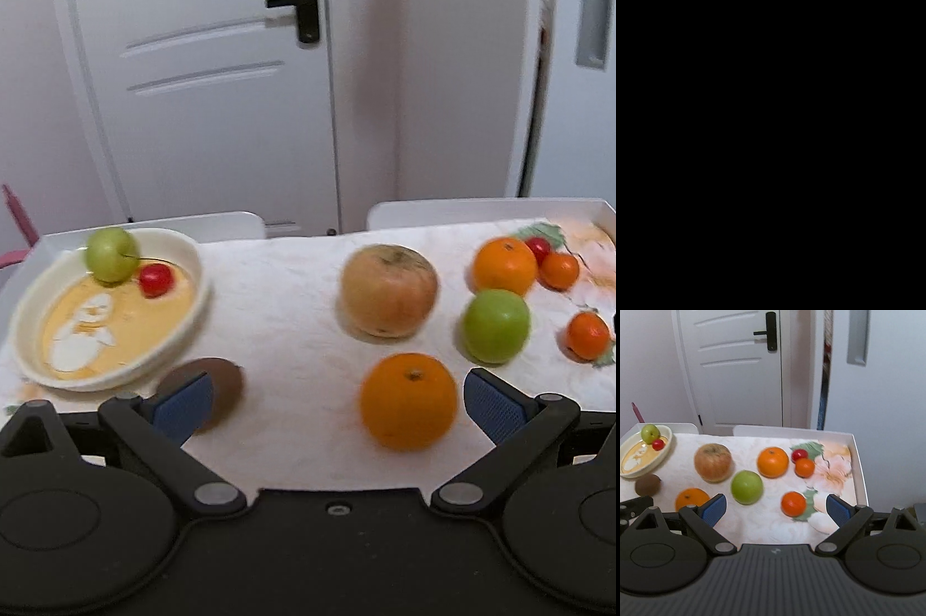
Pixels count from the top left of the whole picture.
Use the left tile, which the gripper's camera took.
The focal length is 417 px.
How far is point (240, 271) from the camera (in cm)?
39.3
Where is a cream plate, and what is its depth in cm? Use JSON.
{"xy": [39, 307], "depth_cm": 33.5}
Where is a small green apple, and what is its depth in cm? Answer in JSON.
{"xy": [110, 254], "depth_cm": 35.4}
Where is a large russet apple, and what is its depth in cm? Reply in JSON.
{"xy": [390, 291], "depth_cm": 28.3}
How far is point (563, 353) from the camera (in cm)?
29.6
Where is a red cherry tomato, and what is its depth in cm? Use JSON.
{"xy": [156, 280], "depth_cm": 35.2}
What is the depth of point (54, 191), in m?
1.006
